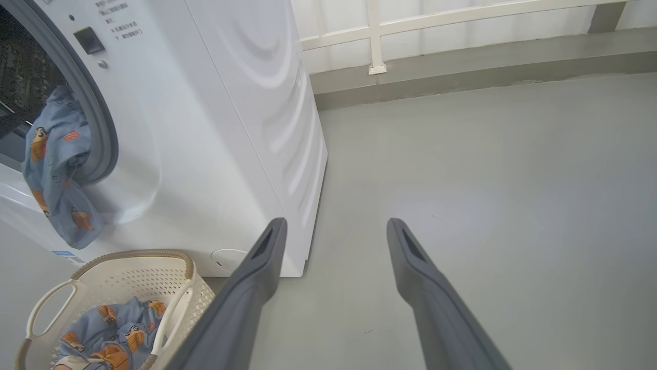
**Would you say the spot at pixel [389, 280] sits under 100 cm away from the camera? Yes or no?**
Yes.

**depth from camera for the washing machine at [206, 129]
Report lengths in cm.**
24.8 cm.

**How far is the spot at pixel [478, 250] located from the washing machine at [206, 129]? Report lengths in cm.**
45.5 cm.

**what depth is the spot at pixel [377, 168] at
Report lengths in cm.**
64.3 cm.

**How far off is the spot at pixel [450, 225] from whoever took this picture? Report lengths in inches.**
18.8 in.

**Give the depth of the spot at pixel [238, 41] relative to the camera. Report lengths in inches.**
11.3 in.

